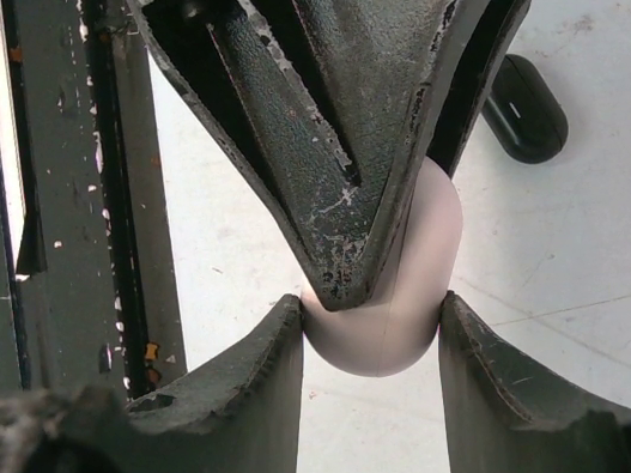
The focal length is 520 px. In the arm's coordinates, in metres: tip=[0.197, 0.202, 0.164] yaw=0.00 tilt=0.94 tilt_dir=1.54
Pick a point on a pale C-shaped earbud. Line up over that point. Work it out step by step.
Pale C-shaped earbud: pixel (369, 339)
Spot straight below the gripper: (372, 306)
Error right in the picture ≈ -0.001 m
Error up in the picture ≈ -0.008 m
Picture right, in the arm's axes = (cos(yaw), sin(yaw)) = (cos(0.00), sin(0.00)) = (1.000, 0.000)
Picture up, in the arm's axes = (-sin(yaw), cos(yaw)) = (0.000, 1.000)
Move = error right * picture right + error up * picture up = -0.001 * (1.000, 0.000) + (-0.008) * (0.000, 1.000) = (-0.001, -0.008) m
Target = tip + move = (0.197, 0.202) + (-0.001, -0.008) = (0.196, 0.194) m
Distance to move = sqrt((-0.001)^2 + (-0.008)^2) = 0.008 m
Already lined up (within 0.02 m)? 0.008 < 0.02, so yes
